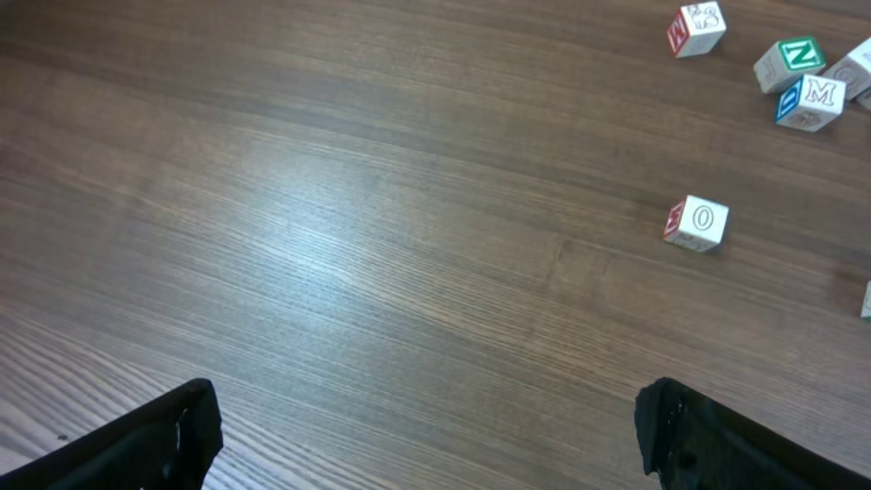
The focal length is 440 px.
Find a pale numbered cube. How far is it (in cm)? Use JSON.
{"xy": [811, 100], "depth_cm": 34.2}
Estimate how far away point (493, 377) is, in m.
0.334
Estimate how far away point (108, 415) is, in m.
0.351
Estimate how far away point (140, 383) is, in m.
0.356
